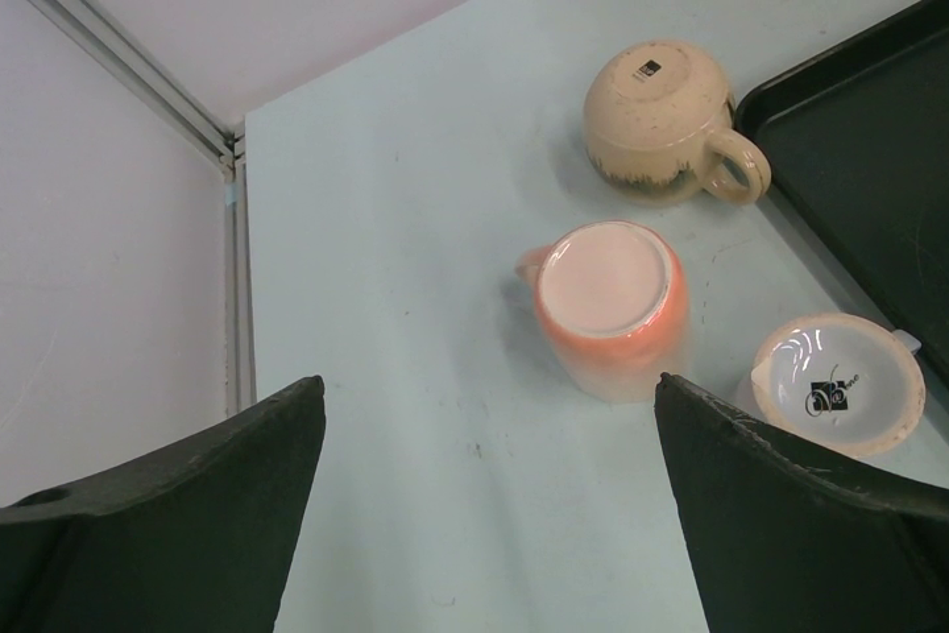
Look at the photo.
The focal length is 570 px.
[request] Seen from the wrist camera, if the gripper carried a box over to the mug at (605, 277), which way would the gripper move, right or left?
[reply] Right
[request] Turning the photo upside down by spinning it 180 degrees, on which side would the tray at (900, 128) appear, right or left?
[reply] Left
